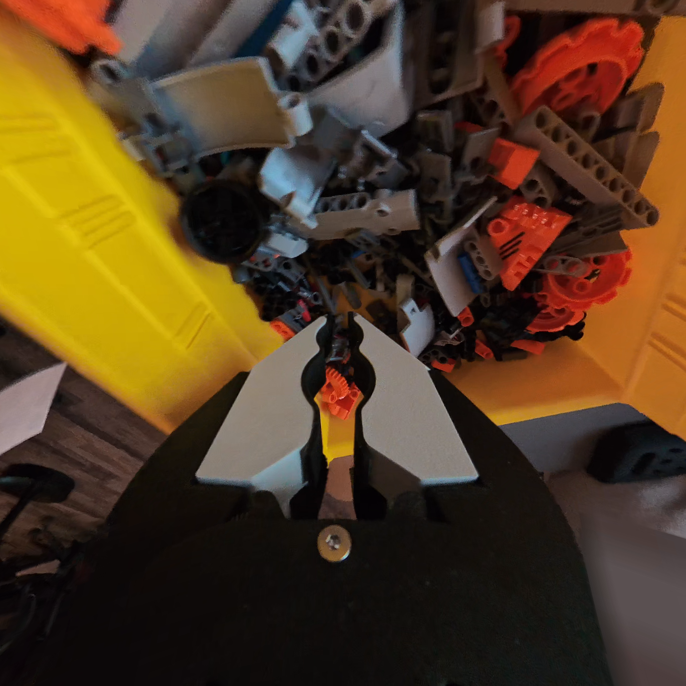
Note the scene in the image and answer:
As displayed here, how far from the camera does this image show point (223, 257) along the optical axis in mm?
117

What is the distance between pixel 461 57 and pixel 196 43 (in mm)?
81

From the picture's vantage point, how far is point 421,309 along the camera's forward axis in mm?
159

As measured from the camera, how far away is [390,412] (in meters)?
0.080

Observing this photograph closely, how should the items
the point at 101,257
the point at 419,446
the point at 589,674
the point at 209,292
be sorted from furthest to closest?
the point at 209,292
the point at 101,257
the point at 419,446
the point at 589,674

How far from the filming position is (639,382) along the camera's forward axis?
15.9 cm

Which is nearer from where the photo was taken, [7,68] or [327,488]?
[7,68]

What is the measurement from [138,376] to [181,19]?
106 mm

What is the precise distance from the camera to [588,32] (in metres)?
0.088

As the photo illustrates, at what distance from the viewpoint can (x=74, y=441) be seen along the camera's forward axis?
1570 mm

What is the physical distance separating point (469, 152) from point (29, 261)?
0.136 m

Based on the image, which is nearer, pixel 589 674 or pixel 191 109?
pixel 589 674

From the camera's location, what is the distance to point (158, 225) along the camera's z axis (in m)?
0.114

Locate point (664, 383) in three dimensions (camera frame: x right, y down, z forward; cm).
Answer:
(16.2, 2.0, 14.5)

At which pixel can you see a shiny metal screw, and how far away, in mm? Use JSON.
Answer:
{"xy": [334, 543], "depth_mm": 53}

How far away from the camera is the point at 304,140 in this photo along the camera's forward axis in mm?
103

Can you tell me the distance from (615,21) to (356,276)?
0.118 metres

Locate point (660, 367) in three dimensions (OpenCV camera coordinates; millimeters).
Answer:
(158, 12, 143)
